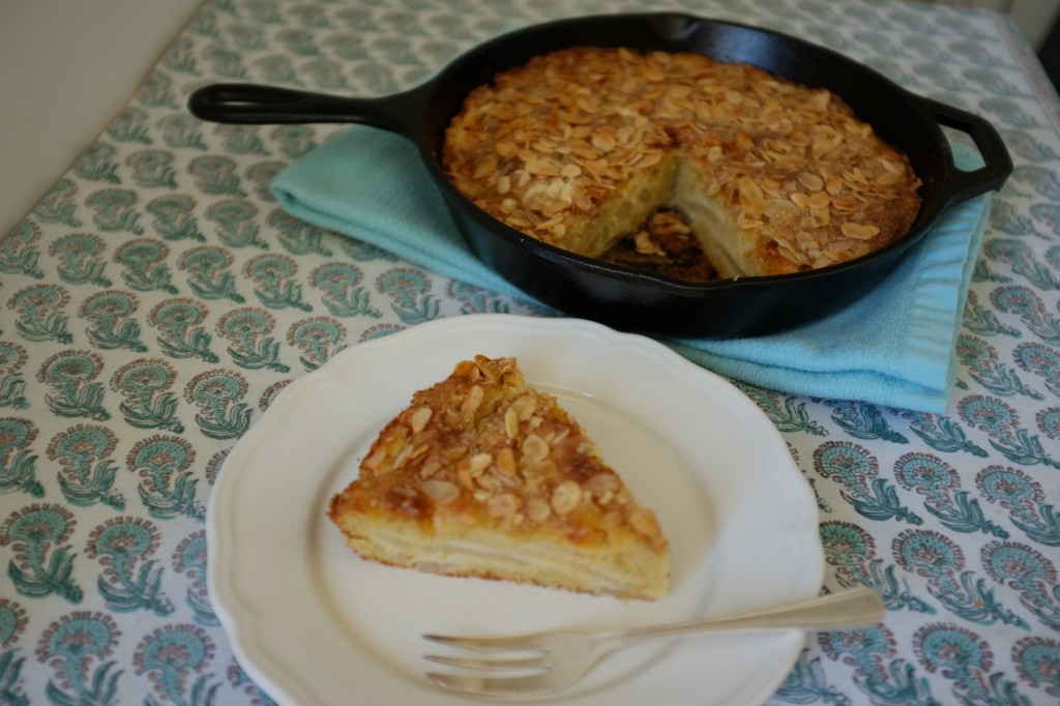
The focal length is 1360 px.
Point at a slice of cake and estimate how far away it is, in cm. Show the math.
Pixel: (499, 492)
Edge pixels: (369, 450), (668, 546)
Apparent size = sqrt((668 - 369)**2 + (546 - 450)**2) = 314 px
Physical size ~ 12.0 cm
Distance from the camera = focal length * physical size / apparent size = 1360 * 12.0 / 314 = 52.0 cm
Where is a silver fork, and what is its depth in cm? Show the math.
Pixel: (588, 648)
Edge pixels: (430, 676), (881, 604)
Apparent size = sqrt((881 - 430)**2 + (676 - 604)**2) = 457 px
Physical size ~ 16.4 cm
Distance from the camera = focal length * physical size / apparent size = 1360 * 16.4 / 457 = 48.8 cm
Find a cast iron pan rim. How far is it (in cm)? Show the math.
Pixel: (638, 273)
Edge pixels: (417, 142), (943, 206)
Apparent size = sqrt((943 - 417)**2 + (206 - 142)**2) = 530 px
Physical size ~ 22.6 cm
Distance from the camera = focal length * physical size / apparent size = 1360 * 22.6 / 530 = 58.0 cm
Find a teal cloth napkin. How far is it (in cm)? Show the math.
Pixel: (792, 359)
Edge pixels: (272, 184), (951, 344)
Apparent size = sqrt((951 - 272)**2 + (344 - 184)**2) = 698 px
Physical size ~ 32.2 cm
Distance from the camera = focal length * physical size / apparent size = 1360 * 32.2 / 698 = 62.7 cm
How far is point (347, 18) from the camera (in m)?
0.86
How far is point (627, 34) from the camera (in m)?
0.74
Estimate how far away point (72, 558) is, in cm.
52.3
